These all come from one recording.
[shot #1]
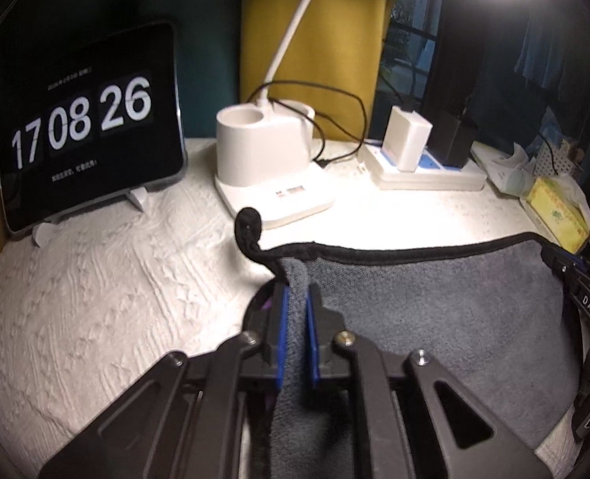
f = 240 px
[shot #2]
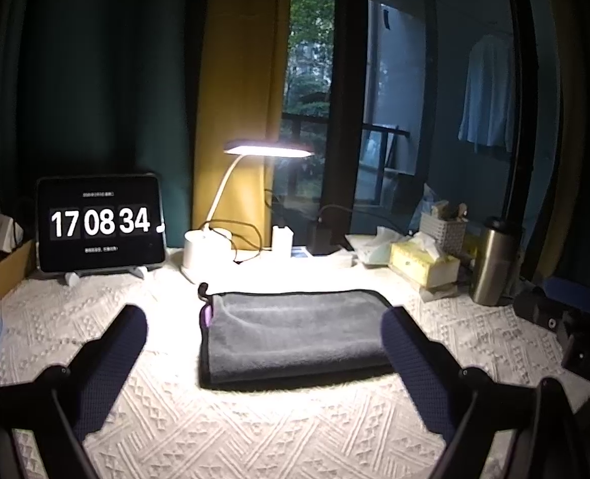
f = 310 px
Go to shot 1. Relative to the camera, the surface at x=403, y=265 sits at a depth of 15.1 centimeters.
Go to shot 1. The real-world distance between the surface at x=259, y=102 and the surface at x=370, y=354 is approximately 20.8 centimeters.
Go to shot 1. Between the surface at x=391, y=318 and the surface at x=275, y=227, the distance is 11.2 centimeters.
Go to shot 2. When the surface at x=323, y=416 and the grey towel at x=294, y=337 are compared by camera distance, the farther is the grey towel at x=294, y=337.
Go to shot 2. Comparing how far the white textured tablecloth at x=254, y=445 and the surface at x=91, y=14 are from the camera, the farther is the surface at x=91, y=14.
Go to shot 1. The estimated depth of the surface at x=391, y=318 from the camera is 12.7 centimeters.
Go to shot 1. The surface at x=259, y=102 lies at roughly 19.0 centimeters from the camera.
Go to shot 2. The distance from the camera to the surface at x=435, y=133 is 224.6 centimeters.
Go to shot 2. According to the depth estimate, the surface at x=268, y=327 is 42.4 centimeters from the camera.
